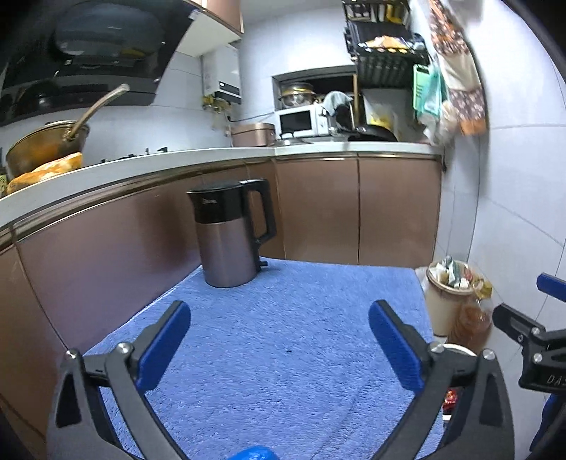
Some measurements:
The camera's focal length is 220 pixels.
How far does the camera sit from the spot at <264, 101>?

153.9 centimeters.

Measure how far the spot at <253, 247> and the spot at <346, 63> are from each other.

My estimate is 163.3 centimeters.

the depth at the spot at <346, 63>?

Estimated at 121.3 centimeters.

The spot at <110, 179> or the spot at <331, 276>, farther from camera?

The spot at <331, 276> is the farther one.

Estimate the true distance between the spot at <264, 101> and the spot at <110, 179>.

~158.3 centimeters

